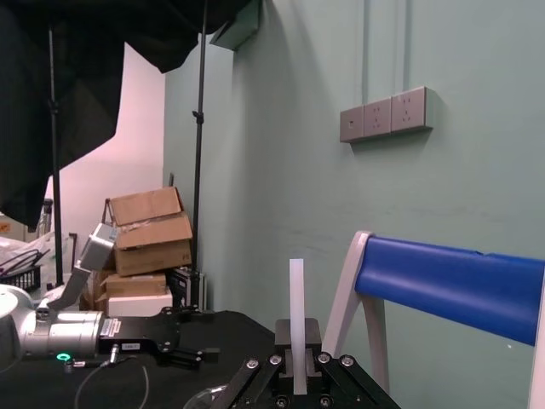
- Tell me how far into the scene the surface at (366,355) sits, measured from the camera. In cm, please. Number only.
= 90.2
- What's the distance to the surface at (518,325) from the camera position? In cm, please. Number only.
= 26.8
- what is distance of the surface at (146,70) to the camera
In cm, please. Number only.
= 256.3
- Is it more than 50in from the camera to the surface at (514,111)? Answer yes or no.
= no
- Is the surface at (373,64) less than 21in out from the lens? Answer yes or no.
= no
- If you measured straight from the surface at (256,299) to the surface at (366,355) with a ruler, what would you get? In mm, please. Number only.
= 597
